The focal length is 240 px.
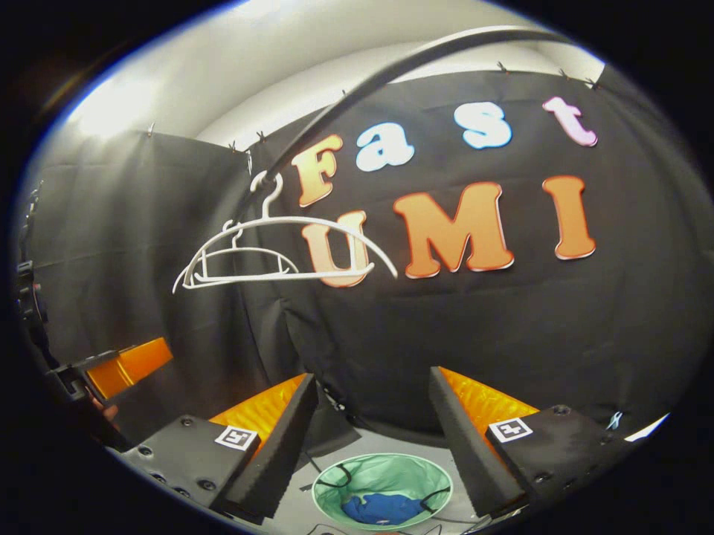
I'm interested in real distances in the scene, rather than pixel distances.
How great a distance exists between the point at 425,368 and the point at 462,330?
23.6 centimetres

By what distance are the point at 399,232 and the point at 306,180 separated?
1.863 ft

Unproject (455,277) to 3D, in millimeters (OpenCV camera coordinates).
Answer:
(333, 38, 758)

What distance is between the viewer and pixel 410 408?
86.4 centimetres

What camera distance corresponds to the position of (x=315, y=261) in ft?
3.450

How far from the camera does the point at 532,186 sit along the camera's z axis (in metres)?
0.587

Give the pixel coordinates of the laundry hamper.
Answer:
(408, 475)

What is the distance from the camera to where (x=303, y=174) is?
3.528 ft

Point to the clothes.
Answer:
[382,509]

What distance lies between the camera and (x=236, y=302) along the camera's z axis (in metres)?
1.105

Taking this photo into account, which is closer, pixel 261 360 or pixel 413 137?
pixel 413 137

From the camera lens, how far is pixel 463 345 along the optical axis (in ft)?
2.452

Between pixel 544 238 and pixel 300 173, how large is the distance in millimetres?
1103

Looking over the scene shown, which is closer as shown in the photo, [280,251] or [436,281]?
[436,281]

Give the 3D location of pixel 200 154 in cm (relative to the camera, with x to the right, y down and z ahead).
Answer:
(-88.3, -72.0, 97.8)

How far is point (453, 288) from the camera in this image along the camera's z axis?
76.4 cm

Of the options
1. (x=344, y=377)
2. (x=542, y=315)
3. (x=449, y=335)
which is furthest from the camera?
(x=344, y=377)

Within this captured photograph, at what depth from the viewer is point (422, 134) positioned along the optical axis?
2.502ft

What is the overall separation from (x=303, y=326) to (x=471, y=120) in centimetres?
126.6
